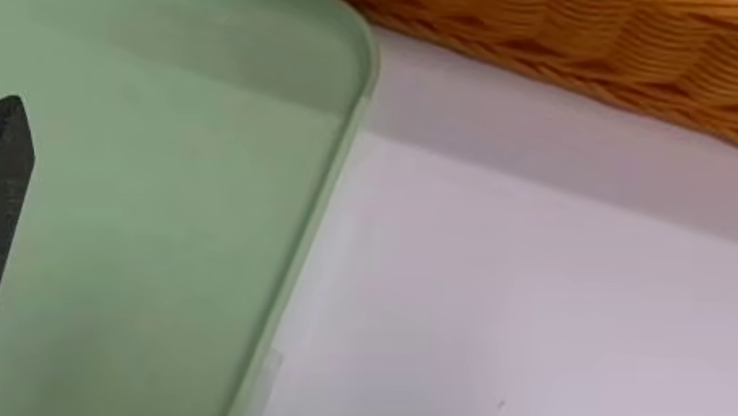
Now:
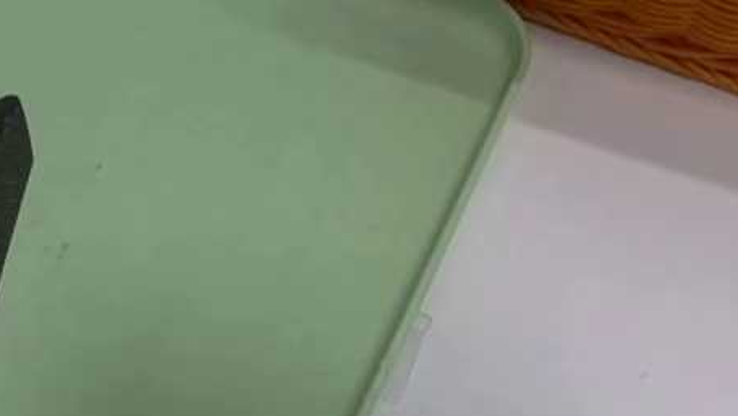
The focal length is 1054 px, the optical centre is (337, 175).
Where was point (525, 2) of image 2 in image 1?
[373, 6]
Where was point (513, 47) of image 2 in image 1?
[362, 57]
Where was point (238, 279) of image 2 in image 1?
[77, 322]
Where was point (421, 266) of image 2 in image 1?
[272, 297]
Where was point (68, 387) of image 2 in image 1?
out of view
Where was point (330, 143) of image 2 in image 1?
[173, 166]
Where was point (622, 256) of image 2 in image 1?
[478, 274]
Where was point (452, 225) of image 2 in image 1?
[303, 252]
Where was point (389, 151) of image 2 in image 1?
[235, 172]
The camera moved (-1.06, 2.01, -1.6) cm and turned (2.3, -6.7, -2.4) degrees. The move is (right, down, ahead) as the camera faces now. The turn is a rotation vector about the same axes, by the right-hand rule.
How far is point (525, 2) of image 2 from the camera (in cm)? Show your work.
Same point in image 1: (373, 6)
Lens distortion: small
Corrected for the turn = (373, 6) rotated by (-2.3, 6.7, 2.4) degrees = (503, 52)
Disparity in y = 52 - 2 = 50 px
Pixels from centre = 52 - 175 = -123 px
Depth = (focal length × move down - pixels from centre × move ahead) / disparity = (1054 × 2.01 - (-123) × (-1.6)) / 50 = (2118.54 - 196.8) / 50 = 1921.74 / 50 = 38.4 cm
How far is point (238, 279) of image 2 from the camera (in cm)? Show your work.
Same point in image 1: (77, 322)
Lens distortion: small
Corrected for the turn = (77, 322) rotated by (-2.3, 6.7, 2.4) degrees = (197, 353)
Disparity in y = 353 - 279 = 74 px
Pixels from centre = 353 - 175 = 178 px
Depth = (focal length × move down - pixels from centre × move ahead) / disparity = (1054 × 2.01 - 178 × (-1.6)) / 74 = (2118.54 - (-284.8)) / 74 = 2403.34 / 74 = 32.5 cm
